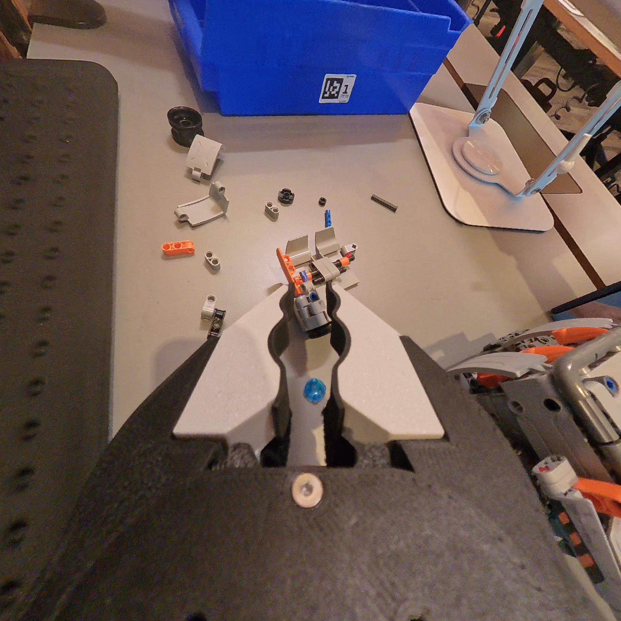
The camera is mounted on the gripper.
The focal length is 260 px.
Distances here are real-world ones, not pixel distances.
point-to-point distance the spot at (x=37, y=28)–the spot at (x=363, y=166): 378 millimeters.
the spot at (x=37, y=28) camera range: 277 millimeters.
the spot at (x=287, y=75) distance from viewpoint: 271 millimeters.
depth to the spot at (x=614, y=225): 381 millimeters.
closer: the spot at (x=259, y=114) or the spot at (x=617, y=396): The spot at (x=617, y=396).
